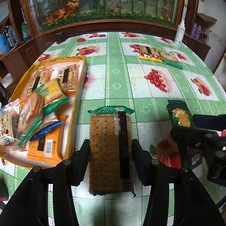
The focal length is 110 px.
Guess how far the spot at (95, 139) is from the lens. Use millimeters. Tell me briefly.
Approximately 109 millimeters.
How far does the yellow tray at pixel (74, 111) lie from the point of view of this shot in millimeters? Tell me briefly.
Estimated at 175 millimeters.
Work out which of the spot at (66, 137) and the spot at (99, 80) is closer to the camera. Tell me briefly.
Looks like the spot at (66, 137).
